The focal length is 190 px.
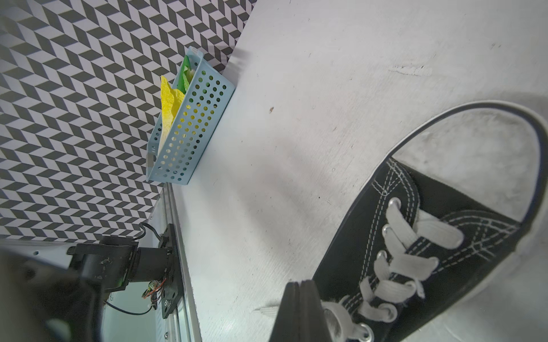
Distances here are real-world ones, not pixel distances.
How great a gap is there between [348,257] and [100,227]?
2.748ft

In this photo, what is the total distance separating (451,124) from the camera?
13.8 centimetres

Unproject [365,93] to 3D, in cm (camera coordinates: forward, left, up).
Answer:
(19.6, -8.6, 7.9)

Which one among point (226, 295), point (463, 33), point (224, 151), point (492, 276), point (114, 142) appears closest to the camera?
point (492, 276)

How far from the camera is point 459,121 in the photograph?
135mm

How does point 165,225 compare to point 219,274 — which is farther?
point 165,225

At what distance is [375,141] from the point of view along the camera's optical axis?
0.574ft

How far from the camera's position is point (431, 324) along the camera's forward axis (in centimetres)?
11.9

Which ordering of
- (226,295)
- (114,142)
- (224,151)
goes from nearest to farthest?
1. (226,295)
2. (224,151)
3. (114,142)

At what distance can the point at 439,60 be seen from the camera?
0.518ft

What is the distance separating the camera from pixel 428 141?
14.4 centimetres

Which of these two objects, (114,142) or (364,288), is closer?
(364,288)

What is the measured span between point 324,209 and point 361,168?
0.051 metres

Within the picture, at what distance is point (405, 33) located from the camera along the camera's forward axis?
186 mm

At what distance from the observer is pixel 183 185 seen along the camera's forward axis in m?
0.471

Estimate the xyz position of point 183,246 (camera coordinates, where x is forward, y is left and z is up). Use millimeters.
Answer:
(387, 197, -133)

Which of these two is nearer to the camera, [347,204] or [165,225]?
[347,204]

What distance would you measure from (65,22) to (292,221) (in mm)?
608

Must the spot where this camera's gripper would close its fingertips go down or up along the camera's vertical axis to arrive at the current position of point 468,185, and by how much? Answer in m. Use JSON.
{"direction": "up", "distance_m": 0.046}

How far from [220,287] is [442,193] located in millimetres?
277

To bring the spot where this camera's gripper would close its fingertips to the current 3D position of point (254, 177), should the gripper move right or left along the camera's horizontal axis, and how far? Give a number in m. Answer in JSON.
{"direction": "left", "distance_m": 0.045}

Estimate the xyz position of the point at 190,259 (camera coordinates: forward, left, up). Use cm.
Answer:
(34.9, 16.6, -14.1)

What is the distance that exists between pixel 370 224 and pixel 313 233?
6.8cm

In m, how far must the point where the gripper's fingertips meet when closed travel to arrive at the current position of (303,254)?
0.104

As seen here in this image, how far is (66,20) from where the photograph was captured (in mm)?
400

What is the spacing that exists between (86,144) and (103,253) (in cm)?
36.5

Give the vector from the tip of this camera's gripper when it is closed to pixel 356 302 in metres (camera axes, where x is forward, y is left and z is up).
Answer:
(0.036, -0.046, -0.029)
